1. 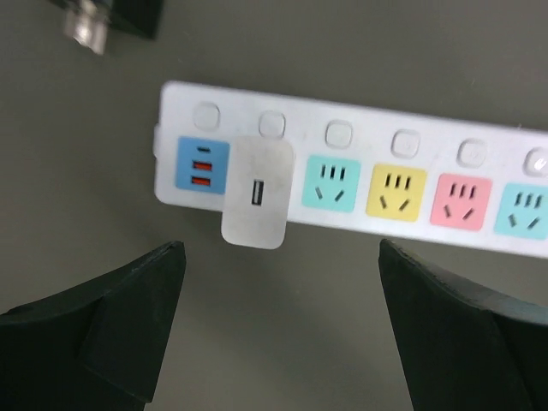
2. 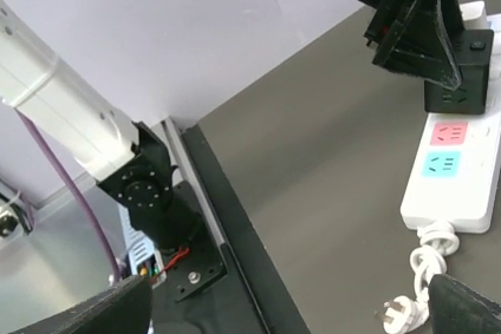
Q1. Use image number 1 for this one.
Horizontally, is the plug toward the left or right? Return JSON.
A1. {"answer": "left"}

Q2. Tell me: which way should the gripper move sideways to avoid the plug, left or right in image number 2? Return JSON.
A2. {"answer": "left"}

